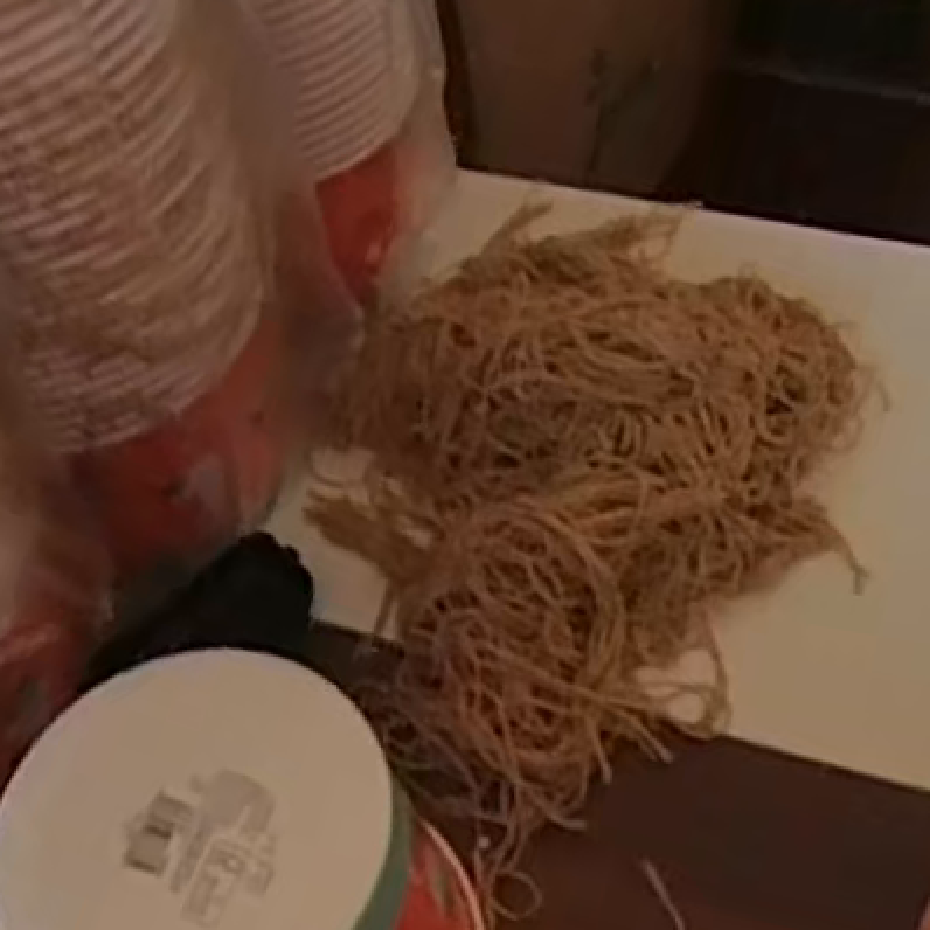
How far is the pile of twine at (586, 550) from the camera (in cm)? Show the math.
Edge pixels: (390, 694), (845, 339)
Physical span ≈ 29.0 cm
Span in pixels = √((845 − 390)² + (694 − 339)²) = 577 px
Focal length ≈ 1340 px
Distance from the camera = focal length × physical span ÷ span in pixels = 1340 × 29.0 ÷ 577 = 67.3 cm
